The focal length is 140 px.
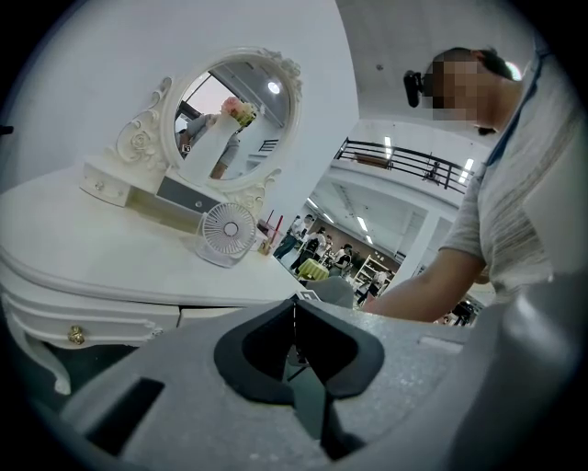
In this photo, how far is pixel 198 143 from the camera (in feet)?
1.077

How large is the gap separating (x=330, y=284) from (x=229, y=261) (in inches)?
41.85

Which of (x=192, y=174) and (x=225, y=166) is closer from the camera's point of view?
(x=192, y=174)

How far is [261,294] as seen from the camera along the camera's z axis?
15.01 inches

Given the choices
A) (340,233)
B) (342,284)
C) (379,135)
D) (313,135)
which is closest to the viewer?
(313,135)

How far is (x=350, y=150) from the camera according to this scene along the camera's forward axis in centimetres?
338.9

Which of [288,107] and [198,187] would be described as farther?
[288,107]

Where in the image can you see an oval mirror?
(231, 115)

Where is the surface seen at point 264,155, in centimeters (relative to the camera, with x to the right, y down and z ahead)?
(-15.0, -38.9, 62.6)

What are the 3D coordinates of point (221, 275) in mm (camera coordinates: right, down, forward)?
(-200, 116, 348)

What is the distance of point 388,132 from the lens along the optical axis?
9.881ft

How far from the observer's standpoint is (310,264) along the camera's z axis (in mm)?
3331

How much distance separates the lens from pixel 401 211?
2.716 meters

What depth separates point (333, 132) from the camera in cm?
80.8

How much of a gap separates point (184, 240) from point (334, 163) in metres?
3.771

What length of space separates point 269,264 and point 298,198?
476 millimetres

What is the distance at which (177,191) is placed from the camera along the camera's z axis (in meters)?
0.314

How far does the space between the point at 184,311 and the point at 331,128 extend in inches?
44.03
